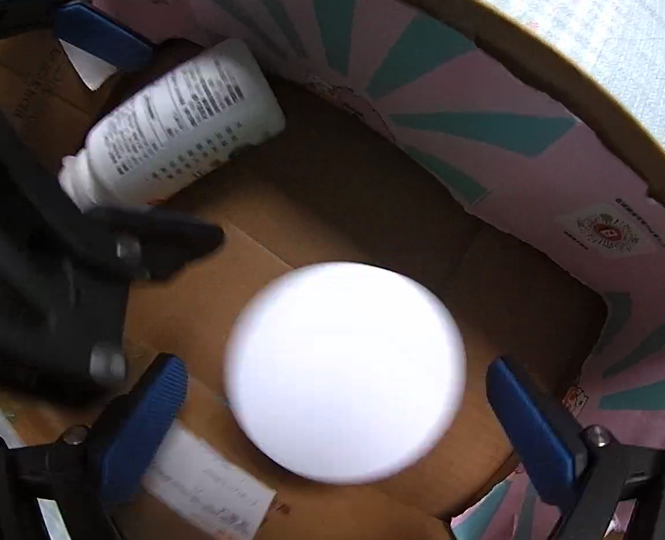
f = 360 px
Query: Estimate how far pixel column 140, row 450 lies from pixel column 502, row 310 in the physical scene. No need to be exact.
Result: Straight line: 16 centimetres.
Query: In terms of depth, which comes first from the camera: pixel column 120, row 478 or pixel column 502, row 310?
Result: Pixel column 120, row 478 is nearer the lens.
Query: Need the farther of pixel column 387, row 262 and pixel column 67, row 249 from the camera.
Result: Pixel column 387, row 262 is farther.
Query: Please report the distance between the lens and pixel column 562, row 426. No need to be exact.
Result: Pixel column 562, row 426 sits about 7 centimetres away.
